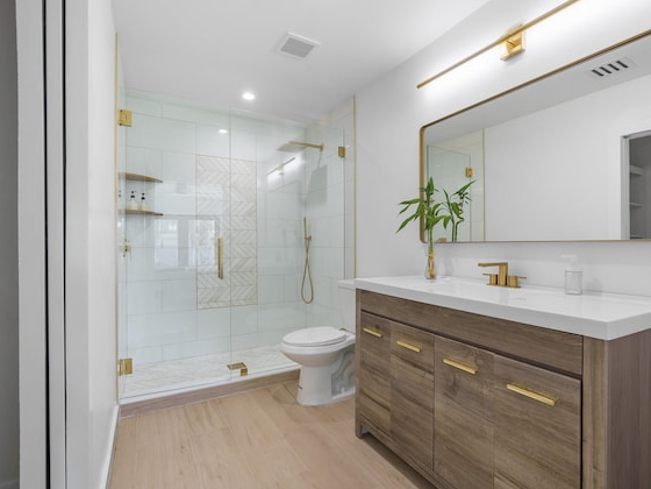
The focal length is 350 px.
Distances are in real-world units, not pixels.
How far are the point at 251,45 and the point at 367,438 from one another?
249 cm

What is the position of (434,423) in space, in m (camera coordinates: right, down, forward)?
(0.46, 0.75, 1.48)

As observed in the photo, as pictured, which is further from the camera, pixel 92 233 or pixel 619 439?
pixel 92 233

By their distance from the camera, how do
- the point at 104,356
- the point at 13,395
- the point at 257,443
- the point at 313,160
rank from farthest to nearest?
the point at 313,160 → the point at 257,443 → the point at 104,356 → the point at 13,395

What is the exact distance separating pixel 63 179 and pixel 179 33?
5.09 feet

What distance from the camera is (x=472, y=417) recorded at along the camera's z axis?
131cm

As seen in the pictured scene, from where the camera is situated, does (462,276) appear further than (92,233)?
Yes

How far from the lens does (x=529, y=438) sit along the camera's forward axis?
1.12 metres

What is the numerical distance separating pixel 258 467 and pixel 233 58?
2.48 meters

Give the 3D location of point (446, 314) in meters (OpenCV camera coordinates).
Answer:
(0.50, 0.29, 1.43)

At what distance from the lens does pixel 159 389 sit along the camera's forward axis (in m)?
2.48

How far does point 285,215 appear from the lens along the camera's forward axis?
10.6 ft

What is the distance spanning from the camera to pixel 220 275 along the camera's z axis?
3.14 m

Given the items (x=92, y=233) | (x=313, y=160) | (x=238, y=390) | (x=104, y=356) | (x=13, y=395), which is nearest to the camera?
(x=13, y=395)

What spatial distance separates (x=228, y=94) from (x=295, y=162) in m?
0.78

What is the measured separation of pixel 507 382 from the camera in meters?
1.19

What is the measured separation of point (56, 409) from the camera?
1019 mm

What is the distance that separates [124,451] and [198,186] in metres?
1.98

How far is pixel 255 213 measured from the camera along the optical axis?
315 cm

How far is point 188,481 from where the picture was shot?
5.44ft

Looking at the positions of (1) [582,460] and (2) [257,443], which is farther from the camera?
(2) [257,443]

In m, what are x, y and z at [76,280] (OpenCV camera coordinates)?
(-0.73, 0.10, 1.05)

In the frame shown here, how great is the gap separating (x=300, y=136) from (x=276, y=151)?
10.7 inches
